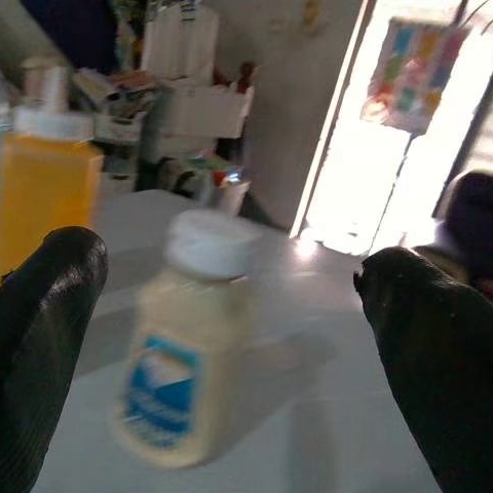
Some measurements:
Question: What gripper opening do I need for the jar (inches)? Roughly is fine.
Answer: 2 inches.

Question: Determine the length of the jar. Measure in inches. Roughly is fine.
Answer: 5 inches.

